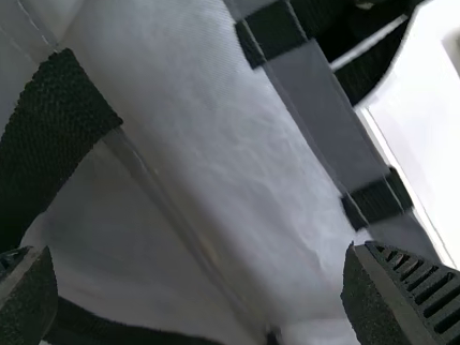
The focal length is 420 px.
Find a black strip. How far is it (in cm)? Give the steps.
Pixel: (383, 200)
Endpoints: (348, 217), (404, 186)
Apparent size = sqrt((404 - 348)^2 + (217 - 186)^2) = 64 px
Real size: about 3.6 cm
Distance from the camera = focal length * real size / apparent size = 420 * 3.6 / 64 = 23.6 cm
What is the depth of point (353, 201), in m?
0.25
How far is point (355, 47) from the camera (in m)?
0.22
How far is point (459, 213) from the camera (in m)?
0.41
